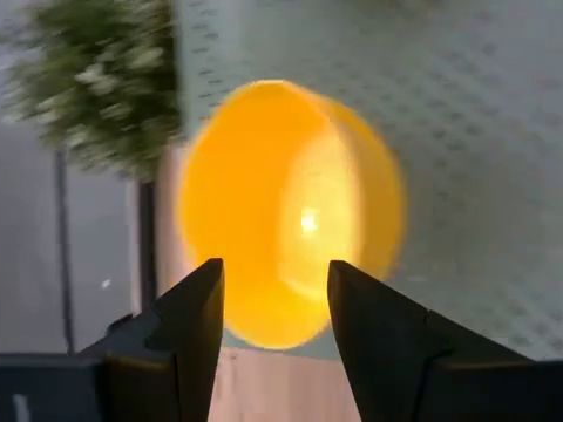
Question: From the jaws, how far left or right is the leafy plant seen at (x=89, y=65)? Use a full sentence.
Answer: To be in line with the leafy plant seen at (x=89, y=65), the fingertips should slide 4.9 inches to the left.

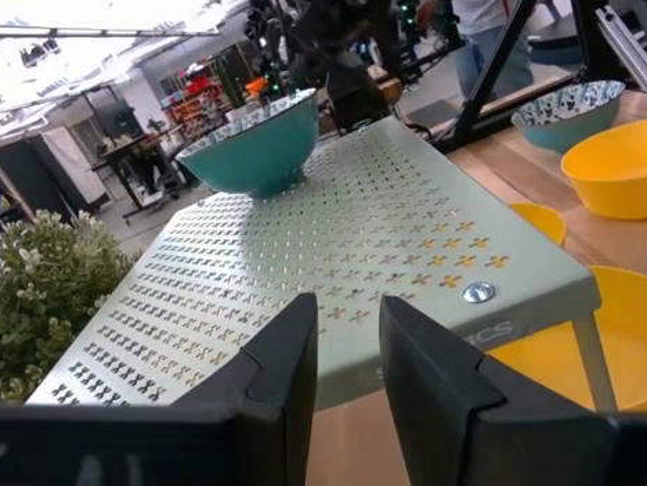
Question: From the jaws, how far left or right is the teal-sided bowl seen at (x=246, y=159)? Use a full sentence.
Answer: To be in line with the teal-sided bowl seen at (x=246, y=159), the fingertips should slide 2.3 inches to the left.

